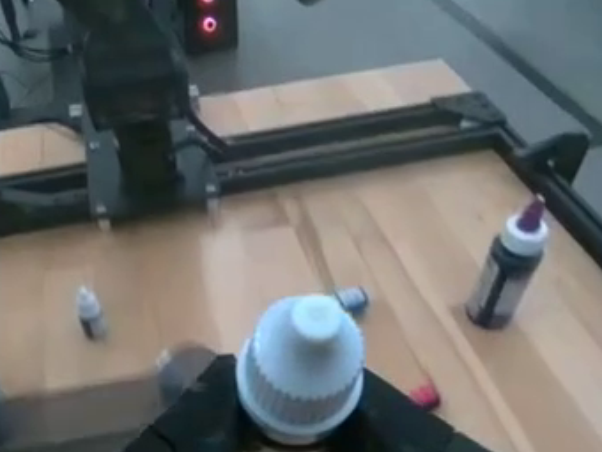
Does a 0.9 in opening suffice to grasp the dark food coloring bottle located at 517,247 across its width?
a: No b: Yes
a

